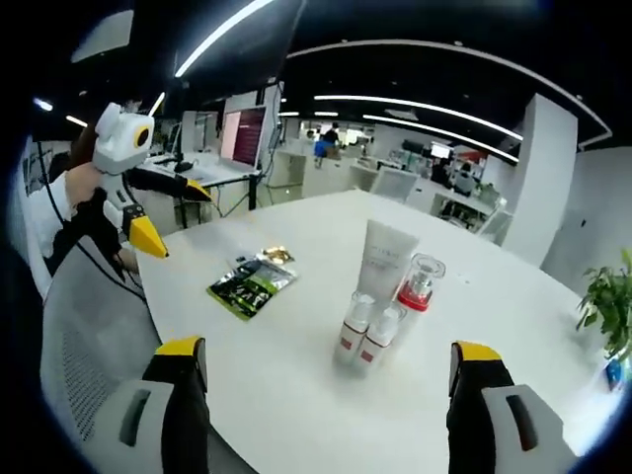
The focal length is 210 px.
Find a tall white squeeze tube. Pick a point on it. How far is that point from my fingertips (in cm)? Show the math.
Where the fingertips would meet: pixel (345, 331), depth: about 12.8 cm
Tall white squeeze tube: pixel (389, 247), depth: about 21.7 cm
Forward = object depth - fingertip depth = 21.7 - 12.8 = 8.9 cm
Right of the fingertips: about 5.5 cm
Down from the fingertips: about -5.4 cm
Distance = sqrt(forward^2 + right^2 + down^2) = sqrt(8.9^2 + 5.5^2 + (-5.4)^2) = 11.8 cm
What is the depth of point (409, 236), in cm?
20.4
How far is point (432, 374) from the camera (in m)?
0.24
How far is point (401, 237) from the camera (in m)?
0.21
